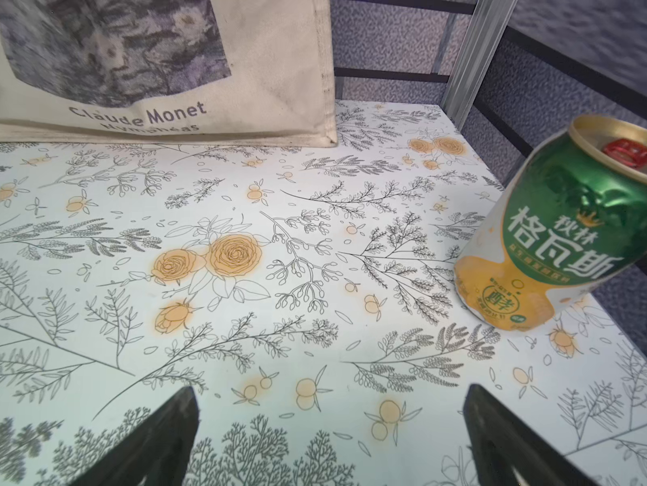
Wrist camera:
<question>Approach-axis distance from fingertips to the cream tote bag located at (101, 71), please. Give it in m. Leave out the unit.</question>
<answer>0.167</answer>
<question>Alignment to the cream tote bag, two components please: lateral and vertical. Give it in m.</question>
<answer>left 0.169 and up 0.105</answer>
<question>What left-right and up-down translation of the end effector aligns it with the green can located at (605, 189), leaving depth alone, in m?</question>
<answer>right 0.113 and up 0.057</answer>
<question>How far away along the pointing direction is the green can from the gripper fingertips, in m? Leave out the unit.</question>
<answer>0.047</answer>
